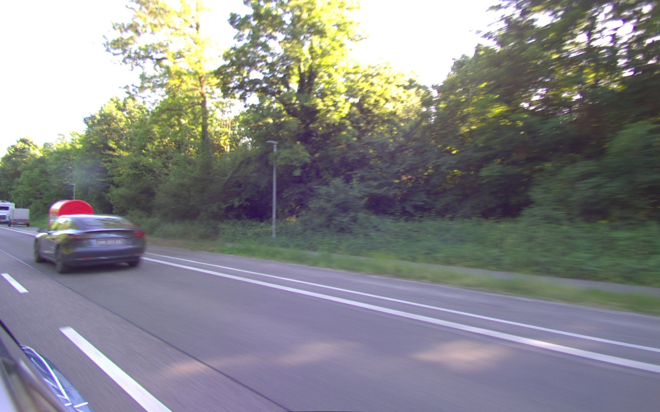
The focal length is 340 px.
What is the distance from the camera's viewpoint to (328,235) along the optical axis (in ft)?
52.5

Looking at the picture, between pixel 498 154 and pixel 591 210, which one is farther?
pixel 498 154

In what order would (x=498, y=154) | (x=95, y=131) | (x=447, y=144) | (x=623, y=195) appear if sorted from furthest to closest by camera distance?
(x=95, y=131) > (x=447, y=144) > (x=498, y=154) > (x=623, y=195)

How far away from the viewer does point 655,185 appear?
1121 centimetres

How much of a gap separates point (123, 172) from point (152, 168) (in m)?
8.96

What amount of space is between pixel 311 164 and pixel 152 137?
2617cm

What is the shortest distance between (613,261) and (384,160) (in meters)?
13.9

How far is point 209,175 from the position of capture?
2324 cm

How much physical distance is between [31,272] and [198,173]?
1277 centimetres

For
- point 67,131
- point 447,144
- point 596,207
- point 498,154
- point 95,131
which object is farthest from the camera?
point 67,131

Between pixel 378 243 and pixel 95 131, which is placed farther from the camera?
pixel 95 131

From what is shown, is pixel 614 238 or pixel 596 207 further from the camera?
pixel 596 207

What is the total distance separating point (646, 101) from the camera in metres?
11.4

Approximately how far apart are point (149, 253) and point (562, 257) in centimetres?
1080

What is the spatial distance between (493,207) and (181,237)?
13782mm

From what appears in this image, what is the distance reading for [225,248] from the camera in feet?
49.7

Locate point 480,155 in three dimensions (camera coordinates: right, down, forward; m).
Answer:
(7.08, -2.22, 15.65)

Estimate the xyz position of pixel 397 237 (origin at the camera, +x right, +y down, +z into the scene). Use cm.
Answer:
(289, 127, 1359)

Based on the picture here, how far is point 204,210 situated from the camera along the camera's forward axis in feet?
45.3

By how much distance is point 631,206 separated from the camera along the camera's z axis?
1054 centimetres

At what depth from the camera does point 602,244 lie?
974cm

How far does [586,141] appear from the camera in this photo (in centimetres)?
1386

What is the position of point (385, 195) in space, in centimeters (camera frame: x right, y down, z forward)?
(314, -46, 1766)
